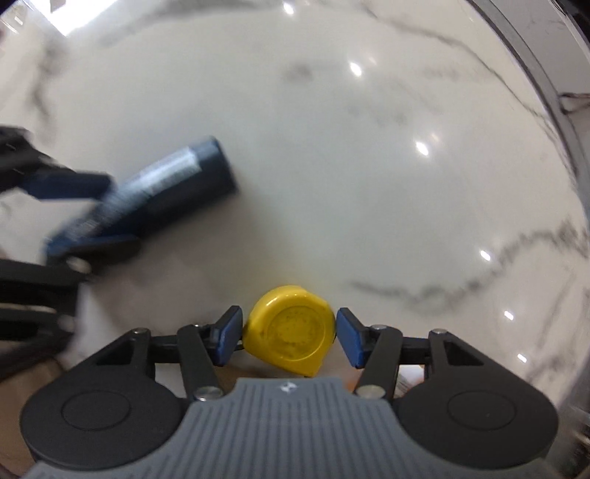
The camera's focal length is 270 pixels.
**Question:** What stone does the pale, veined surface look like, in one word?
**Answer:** Marble

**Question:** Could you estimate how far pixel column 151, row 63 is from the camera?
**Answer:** Approximately 0.16 metres.

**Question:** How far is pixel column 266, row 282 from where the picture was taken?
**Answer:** Approximately 0.16 metres.

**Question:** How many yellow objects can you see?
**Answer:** There is one yellow object.

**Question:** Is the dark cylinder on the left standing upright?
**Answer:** No, it is lying on its side.

